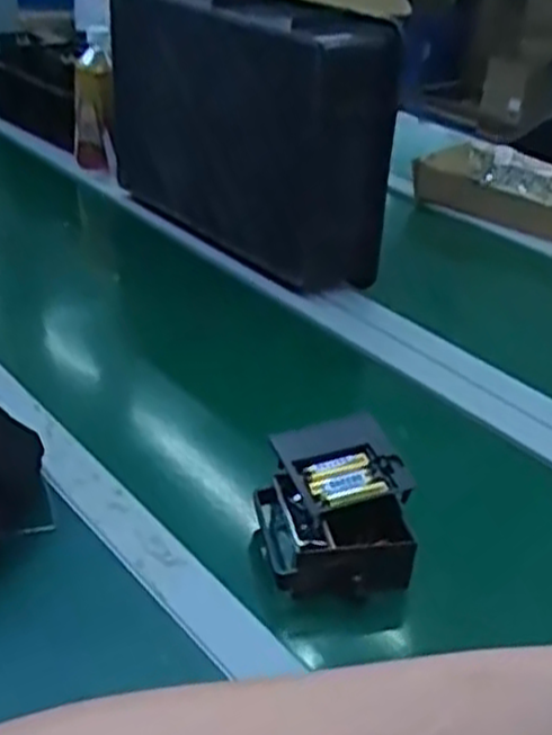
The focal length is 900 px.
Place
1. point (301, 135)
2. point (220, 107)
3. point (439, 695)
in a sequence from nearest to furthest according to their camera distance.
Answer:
point (439, 695) < point (301, 135) < point (220, 107)

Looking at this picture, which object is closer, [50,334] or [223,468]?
[50,334]

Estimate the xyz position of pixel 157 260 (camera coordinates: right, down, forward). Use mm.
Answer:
(-166, -148, 1273)

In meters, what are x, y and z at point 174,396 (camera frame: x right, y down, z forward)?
(-0.174, 0.051, 1.540)

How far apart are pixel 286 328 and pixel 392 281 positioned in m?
0.21

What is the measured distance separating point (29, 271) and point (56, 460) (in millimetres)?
717

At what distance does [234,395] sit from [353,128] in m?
0.66

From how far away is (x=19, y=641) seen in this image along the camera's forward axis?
0.57m

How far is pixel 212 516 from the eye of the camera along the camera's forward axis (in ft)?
5.50

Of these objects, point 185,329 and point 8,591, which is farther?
point 185,329

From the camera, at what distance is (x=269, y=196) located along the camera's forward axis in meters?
1.04

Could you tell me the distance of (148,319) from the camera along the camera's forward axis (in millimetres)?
1396

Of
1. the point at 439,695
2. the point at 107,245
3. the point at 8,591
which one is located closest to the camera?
the point at 439,695

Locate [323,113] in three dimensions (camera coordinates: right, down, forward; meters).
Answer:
(0.049, -0.257, 0.927)

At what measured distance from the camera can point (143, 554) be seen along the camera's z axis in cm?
59.9

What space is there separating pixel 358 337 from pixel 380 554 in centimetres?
31.1

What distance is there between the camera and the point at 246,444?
1576mm

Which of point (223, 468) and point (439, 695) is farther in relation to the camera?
point (223, 468)

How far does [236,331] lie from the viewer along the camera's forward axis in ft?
4.58

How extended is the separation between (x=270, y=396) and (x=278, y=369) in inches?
2.61

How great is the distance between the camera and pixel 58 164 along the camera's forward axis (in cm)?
122.1

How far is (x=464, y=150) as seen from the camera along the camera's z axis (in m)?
1.48

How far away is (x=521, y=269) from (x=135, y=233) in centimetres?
57.3
